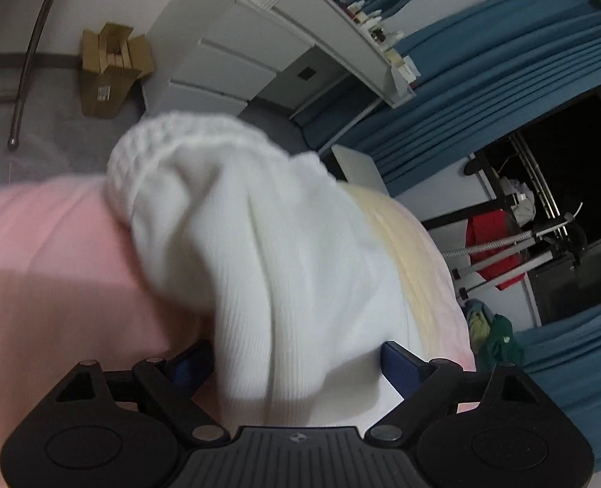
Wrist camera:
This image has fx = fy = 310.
Given the spot at <284, 4> and the spot at <311, 81>, return the one closer to the camera.
the spot at <284, 4>

Given the spot at <67, 87> and the spot at <508, 186>, return the one closer to the camera.
the spot at <67, 87>

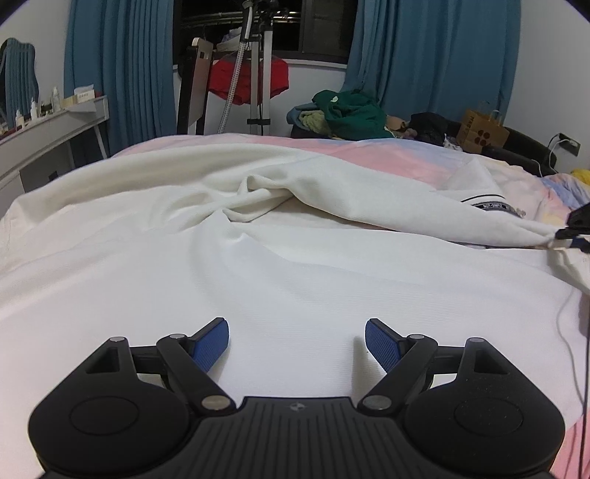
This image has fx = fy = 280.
Given the spot at <334, 111> and the spot at <392, 128>, return the one closer to the camera.
the spot at <334, 111>

Given the spot at <223, 62> and the spot at <127, 94>, return the one closer to the camera.
the spot at <223, 62>

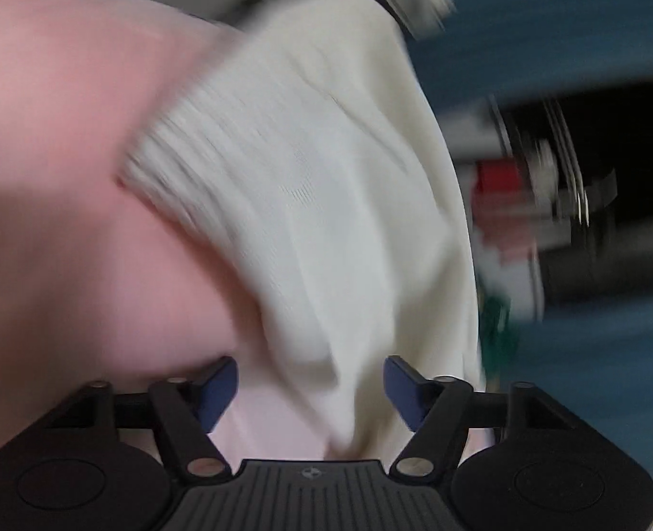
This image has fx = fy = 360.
Given the spot at <180, 4> and the spot at <503, 226>, return the one closer to the camera.
the spot at <180, 4>

